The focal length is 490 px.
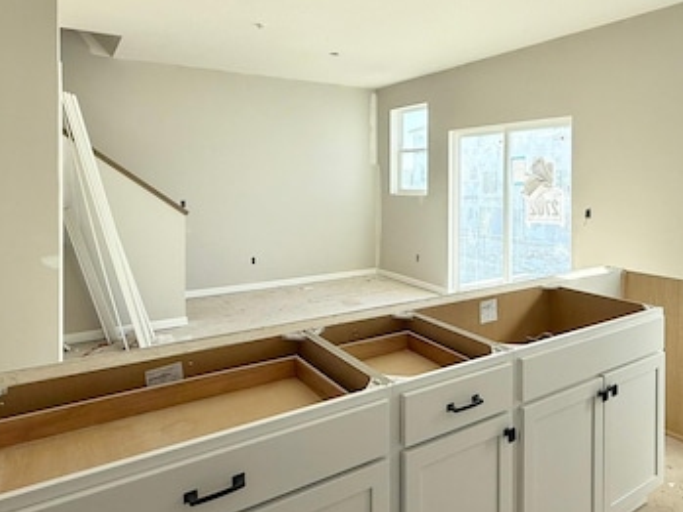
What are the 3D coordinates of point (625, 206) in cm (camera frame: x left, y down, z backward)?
(-231, -40, -364)

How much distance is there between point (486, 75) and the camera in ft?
16.1

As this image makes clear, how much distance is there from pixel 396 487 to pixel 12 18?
9.93 feet

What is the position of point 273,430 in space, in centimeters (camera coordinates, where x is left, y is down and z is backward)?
(13, 37, -118)

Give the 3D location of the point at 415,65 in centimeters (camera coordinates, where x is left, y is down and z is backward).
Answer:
(-87, -220, -532)

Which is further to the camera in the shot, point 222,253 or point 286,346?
point 222,253

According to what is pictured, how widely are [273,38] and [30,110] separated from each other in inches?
87.6

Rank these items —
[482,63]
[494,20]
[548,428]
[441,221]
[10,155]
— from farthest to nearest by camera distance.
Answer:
[441,221] > [482,63] > [494,20] > [10,155] > [548,428]

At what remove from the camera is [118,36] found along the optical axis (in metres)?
4.68

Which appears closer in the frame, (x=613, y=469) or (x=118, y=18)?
(x=613, y=469)

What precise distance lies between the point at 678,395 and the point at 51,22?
157 inches

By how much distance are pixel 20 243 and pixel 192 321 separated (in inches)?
93.1

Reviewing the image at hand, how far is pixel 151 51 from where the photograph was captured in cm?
517

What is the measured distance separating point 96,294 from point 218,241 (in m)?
1.80

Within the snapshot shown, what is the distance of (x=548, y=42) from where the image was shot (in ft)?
13.5

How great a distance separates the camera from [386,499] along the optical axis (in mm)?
1342

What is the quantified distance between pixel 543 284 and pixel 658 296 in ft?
2.63

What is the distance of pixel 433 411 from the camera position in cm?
138

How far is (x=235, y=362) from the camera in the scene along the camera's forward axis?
64.4 inches

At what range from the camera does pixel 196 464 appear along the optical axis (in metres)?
1.11

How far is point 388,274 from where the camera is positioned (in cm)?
692

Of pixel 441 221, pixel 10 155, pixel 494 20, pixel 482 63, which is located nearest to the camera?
pixel 10 155

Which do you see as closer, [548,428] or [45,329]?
[548,428]
